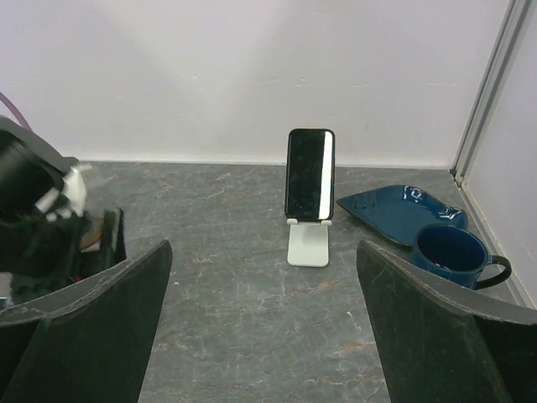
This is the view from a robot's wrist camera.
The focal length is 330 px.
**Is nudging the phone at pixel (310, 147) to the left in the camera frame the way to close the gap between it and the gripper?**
yes

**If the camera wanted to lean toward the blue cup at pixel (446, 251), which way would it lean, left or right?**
right

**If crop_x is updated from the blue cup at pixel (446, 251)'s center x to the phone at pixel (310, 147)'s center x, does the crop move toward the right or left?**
left

